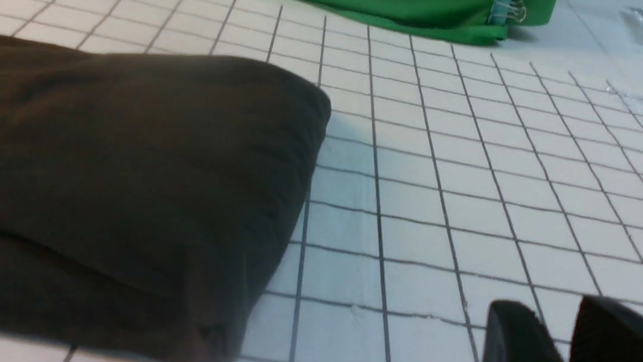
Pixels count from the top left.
Q1. Which one is more distant from the lens: point (365,84) or point (613,201)?
A1. Of the pair point (365,84) and point (613,201), the one farther out is point (365,84).

Q2. whats closer to the camera point (112,234) or point (378,186)
A2. Of the two, point (112,234) and point (378,186), the one nearest the camera is point (112,234).

Q3. What is the true 3D distance from point (365,84) to point (112,234)? In mm, please.
A3. The direct distance between point (365,84) and point (112,234) works out to 310 millimeters.

Q4. Which one is closer up, point (52,306) or point (278,30)?
A4. Between point (278,30) and point (52,306), the nearer to the camera turns out to be point (52,306).

Q5. Tell me how far into the scene point (261,76) sits, measured from the camera. In mm, please.
A5. Along the camera's viewing axis, point (261,76) is 355 millimeters out.

Q6. Measure point (278,30) to point (52,306), straight line. In mm, please.
A6. The straight-line distance between point (278,30) and point (52,306) is 374 millimeters.

